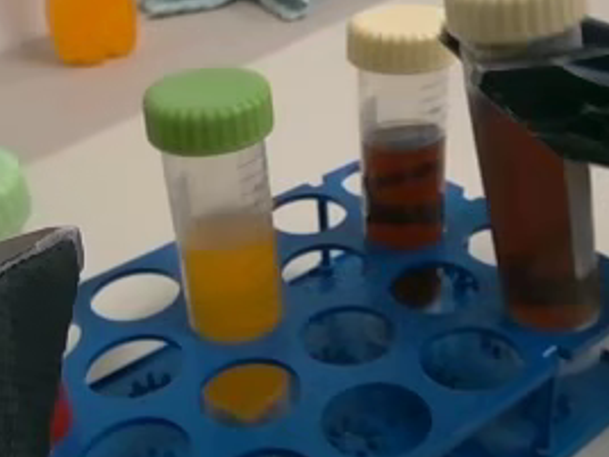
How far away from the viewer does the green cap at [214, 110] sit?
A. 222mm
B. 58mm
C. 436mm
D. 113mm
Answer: A
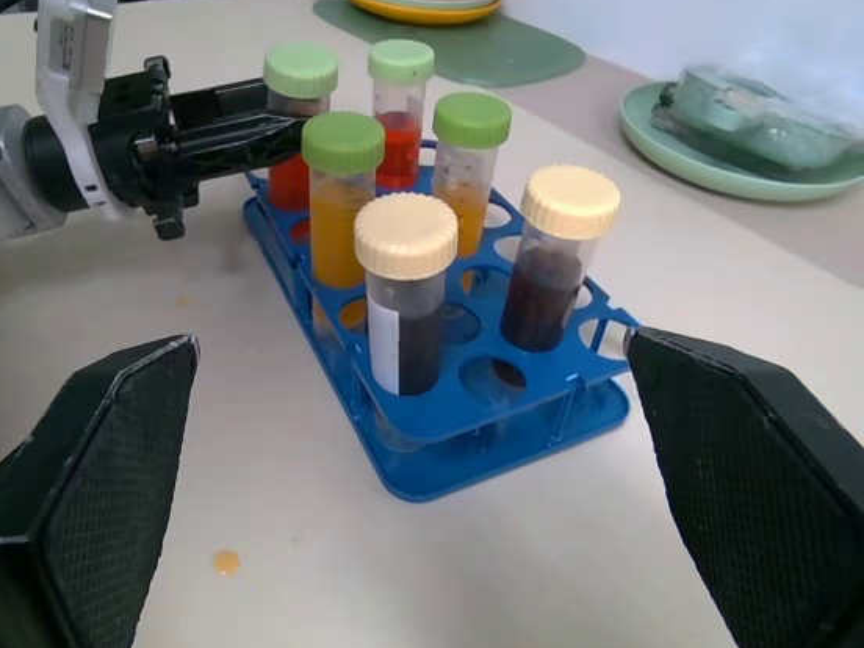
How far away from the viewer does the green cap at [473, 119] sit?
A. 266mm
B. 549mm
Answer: A
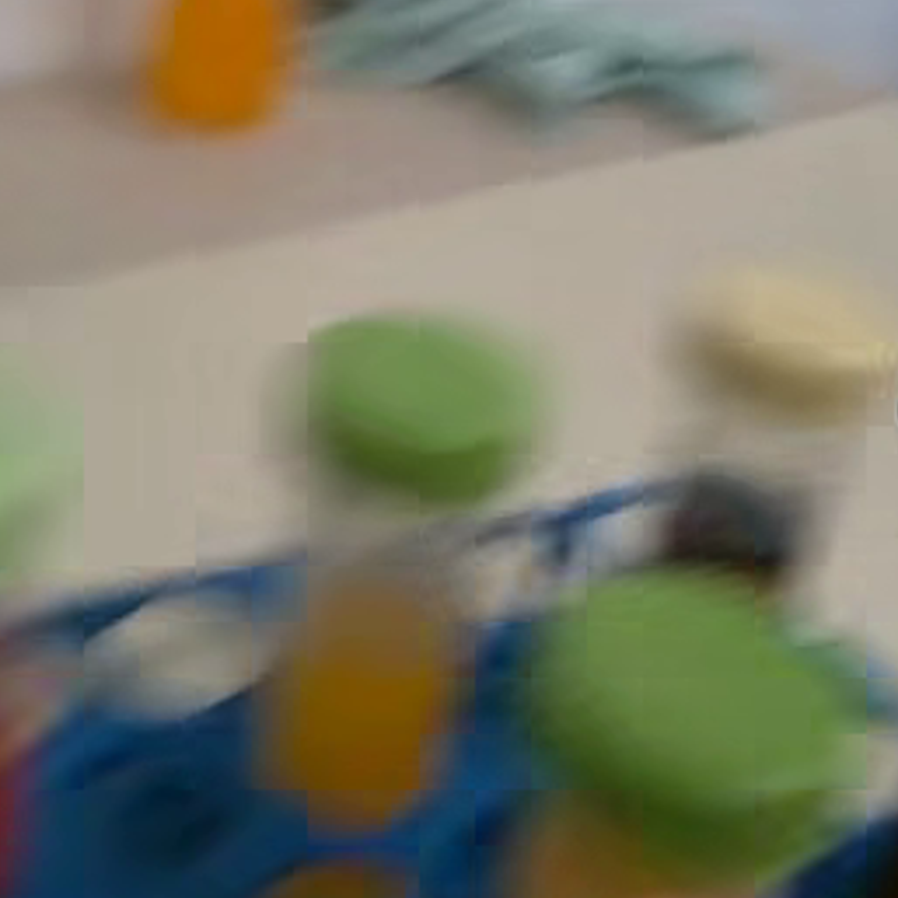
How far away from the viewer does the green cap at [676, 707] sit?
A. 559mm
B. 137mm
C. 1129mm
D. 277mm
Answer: B
